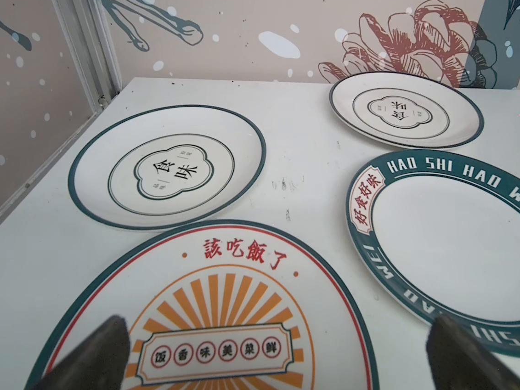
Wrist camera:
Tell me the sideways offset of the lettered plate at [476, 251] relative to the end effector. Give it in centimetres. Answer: right by 15.4
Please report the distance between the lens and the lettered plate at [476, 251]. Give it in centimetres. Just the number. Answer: 23.9
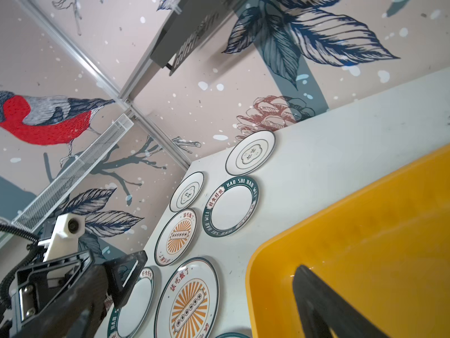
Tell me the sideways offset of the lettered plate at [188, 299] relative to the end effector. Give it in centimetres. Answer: left by 2.6
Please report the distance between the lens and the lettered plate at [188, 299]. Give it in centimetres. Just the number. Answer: 41.2
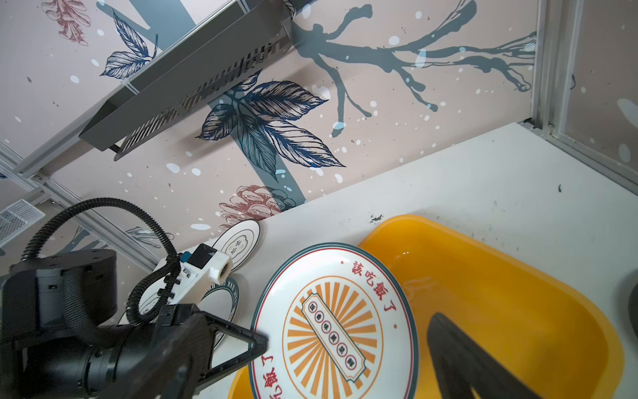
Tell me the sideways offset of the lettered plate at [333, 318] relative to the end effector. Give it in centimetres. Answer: right by 1.6
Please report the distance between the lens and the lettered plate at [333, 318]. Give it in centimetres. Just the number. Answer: 24.6
